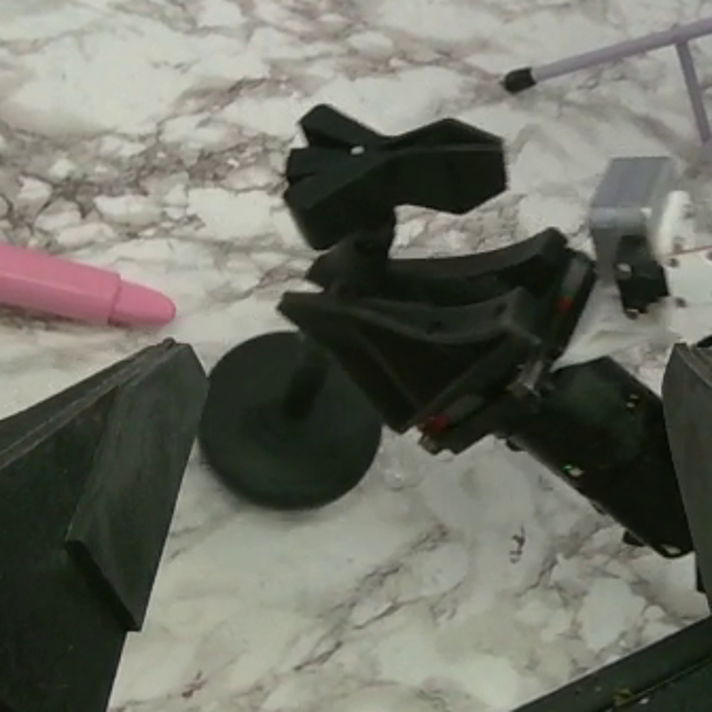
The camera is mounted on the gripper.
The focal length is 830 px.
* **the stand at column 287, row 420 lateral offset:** left: 0.102 m
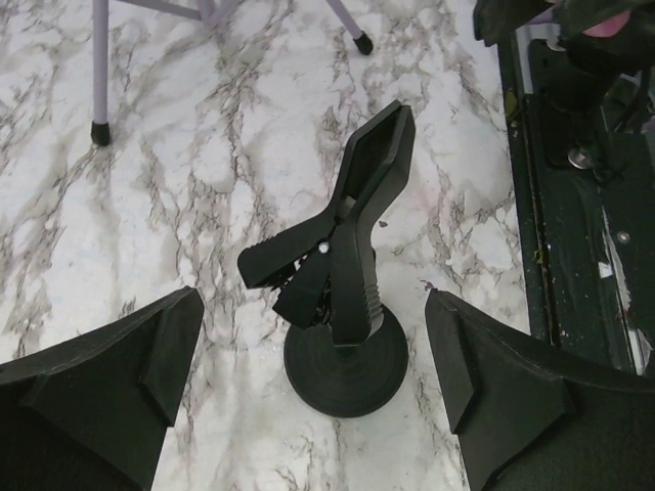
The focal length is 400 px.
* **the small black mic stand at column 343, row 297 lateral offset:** right: 0.011 m
